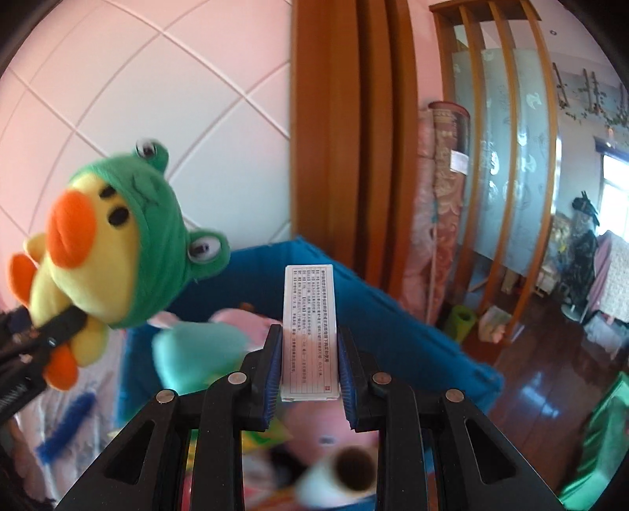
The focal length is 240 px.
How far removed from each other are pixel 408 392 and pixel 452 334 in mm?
1237

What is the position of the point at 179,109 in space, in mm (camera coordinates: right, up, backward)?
(-395, 482, -545)

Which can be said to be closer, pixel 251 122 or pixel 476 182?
pixel 251 122

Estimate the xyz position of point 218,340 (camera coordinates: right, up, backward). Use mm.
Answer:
(-89, -71, -217)

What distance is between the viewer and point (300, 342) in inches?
4.31

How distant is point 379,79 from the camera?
600 mm

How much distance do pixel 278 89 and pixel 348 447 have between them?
2.905 ft

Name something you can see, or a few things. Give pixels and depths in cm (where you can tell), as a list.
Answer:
- white roll (346, 472)
- blue bin (397, 318): 33.7 cm
- wooden screen (346, 157): 68.8 cm

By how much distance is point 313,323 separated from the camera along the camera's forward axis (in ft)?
0.38

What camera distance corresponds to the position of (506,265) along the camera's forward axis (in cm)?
91.6

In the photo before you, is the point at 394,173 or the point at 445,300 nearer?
the point at 394,173

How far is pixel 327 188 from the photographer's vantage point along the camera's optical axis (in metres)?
0.75

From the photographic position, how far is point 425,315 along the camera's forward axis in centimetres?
111.7

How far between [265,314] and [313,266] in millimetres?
550

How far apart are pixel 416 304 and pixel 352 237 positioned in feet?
1.76

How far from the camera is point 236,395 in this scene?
68 millimetres

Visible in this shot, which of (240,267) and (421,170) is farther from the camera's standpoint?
(421,170)

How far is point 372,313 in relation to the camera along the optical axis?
38.8 centimetres
